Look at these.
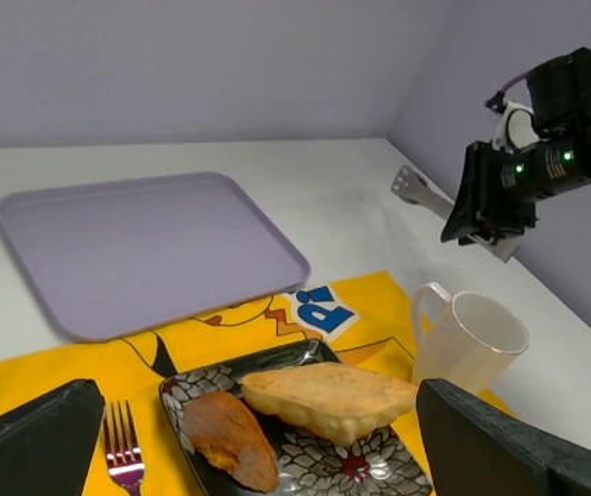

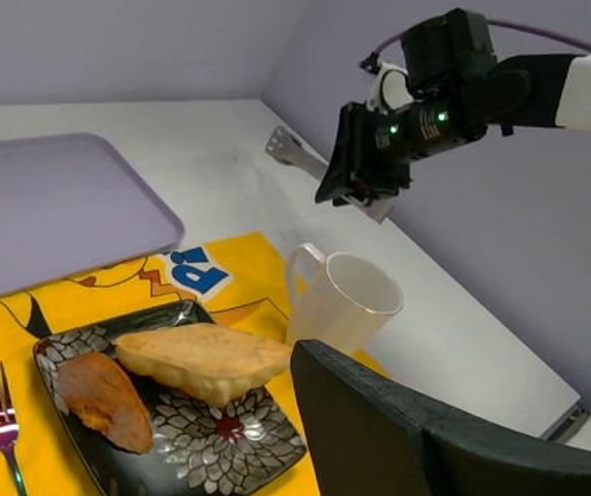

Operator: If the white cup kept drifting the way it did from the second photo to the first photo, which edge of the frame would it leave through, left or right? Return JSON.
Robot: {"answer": "right"}
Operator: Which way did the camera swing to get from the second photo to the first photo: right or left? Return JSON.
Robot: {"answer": "left"}
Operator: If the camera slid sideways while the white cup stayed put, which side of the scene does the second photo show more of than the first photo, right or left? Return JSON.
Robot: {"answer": "right"}
